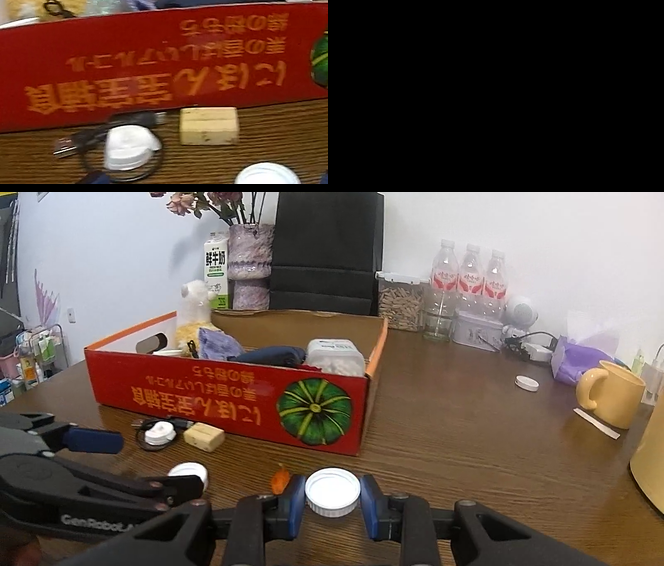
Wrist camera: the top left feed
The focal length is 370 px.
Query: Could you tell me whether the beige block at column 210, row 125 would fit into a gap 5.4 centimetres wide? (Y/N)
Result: Y.
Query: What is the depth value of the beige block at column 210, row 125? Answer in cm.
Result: That's 19.9 centimetres.
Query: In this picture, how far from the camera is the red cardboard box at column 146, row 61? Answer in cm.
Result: Approximately 19.5 centimetres.
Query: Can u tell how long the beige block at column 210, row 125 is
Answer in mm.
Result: I'd guess 33 millimetres.
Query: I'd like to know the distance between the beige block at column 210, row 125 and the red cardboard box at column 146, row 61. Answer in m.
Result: It comes to 0.049 metres.
